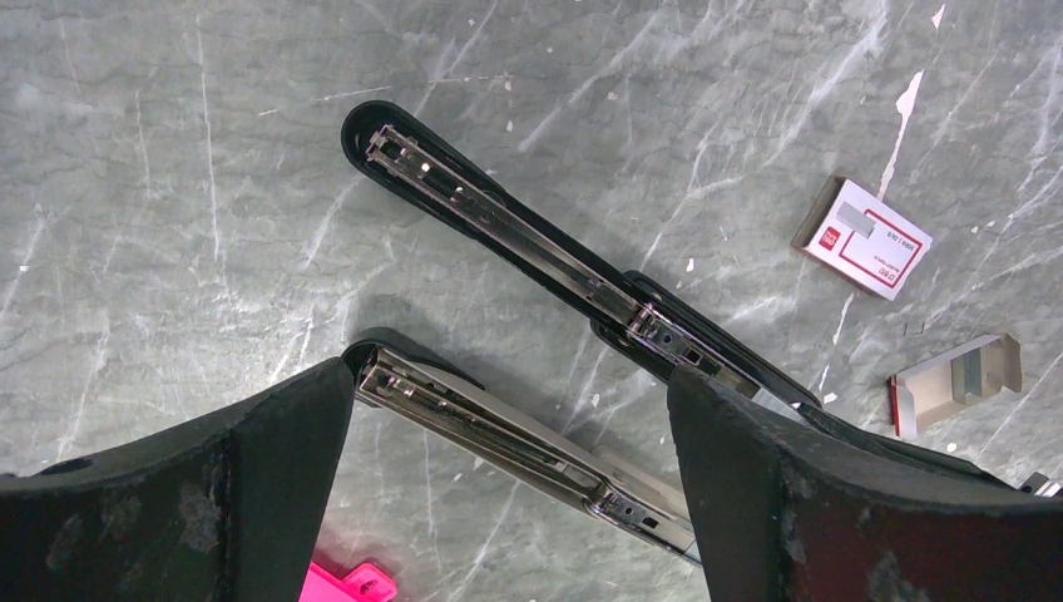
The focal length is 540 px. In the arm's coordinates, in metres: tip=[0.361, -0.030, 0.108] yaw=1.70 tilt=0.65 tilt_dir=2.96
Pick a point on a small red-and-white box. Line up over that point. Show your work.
Small red-and-white box: pixel (854, 232)
Spot straight below the gripper: (467, 282)
Error right in the picture ≈ 0.192 m
Error up in the picture ≈ 0.020 m
Picture right, in the arm's axes = (cos(yaw), sin(yaw)) = (cos(1.70), sin(1.70)) = (-0.129, 0.992)
Picture up, in the arm's axes = (-sin(yaw), cos(yaw)) = (-0.992, -0.129)
Move = error right · picture right + error up · picture up = 0.192 · (-0.129, 0.992) + 0.020 · (-0.992, -0.129) = (-0.045, 0.188) m
Goal = tip + move = (0.361, -0.030) + (-0.045, 0.188) = (0.316, 0.158) m
Distance to move = √((-0.045)² + 0.188²) = 0.193 m
Lined up before moving (within 0.02 m)? 0.193 ≥ 0.02, so no
